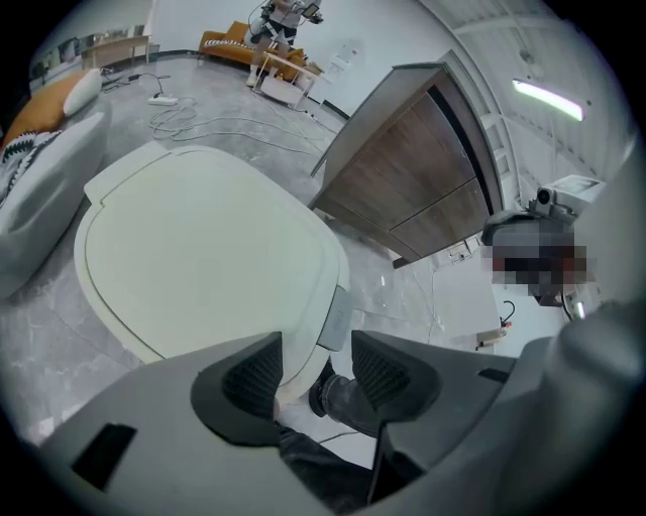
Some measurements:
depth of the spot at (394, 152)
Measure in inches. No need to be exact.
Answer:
15in.
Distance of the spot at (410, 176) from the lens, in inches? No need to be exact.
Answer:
17in.
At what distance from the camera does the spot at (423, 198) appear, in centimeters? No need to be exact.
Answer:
51cm.
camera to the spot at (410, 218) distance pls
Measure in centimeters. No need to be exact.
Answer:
61cm.
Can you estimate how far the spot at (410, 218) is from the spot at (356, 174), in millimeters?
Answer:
330mm.
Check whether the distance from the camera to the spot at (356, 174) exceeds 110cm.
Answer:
No.
